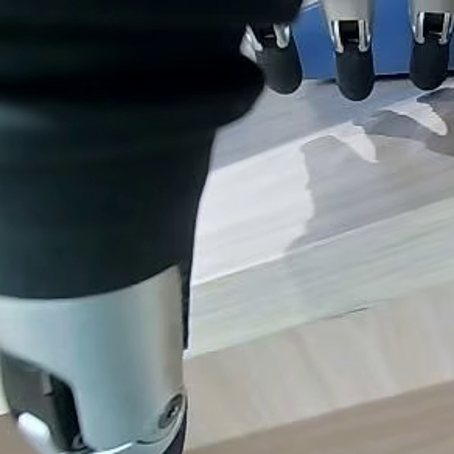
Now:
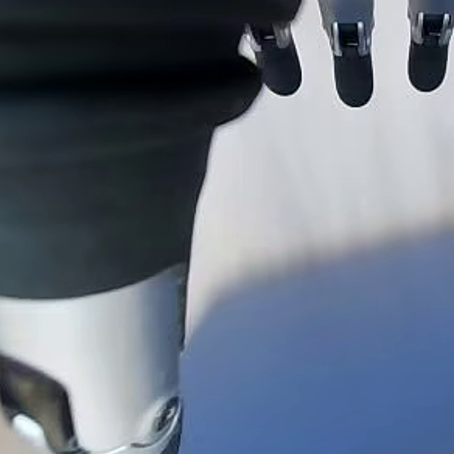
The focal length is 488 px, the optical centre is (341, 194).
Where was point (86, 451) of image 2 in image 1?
on the gripper
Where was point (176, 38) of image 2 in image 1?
on the gripper
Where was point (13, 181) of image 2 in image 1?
on the gripper
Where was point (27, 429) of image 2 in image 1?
on the gripper
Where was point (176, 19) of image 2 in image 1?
on the gripper
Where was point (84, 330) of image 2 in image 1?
on the gripper
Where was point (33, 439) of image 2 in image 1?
on the gripper
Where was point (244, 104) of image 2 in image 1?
on the gripper
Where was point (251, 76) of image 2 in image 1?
on the gripper
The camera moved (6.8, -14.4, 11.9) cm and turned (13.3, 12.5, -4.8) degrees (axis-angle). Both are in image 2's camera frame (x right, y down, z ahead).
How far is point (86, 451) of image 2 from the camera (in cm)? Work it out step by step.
In image 1: it moves with the camera, so can't triangulate
Estimated depth ≈ 7.0 cm
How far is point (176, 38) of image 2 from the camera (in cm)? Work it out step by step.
In image 1: it moves with the camera, so can't triangulate
Estimated depth ≈ 5.5 cm
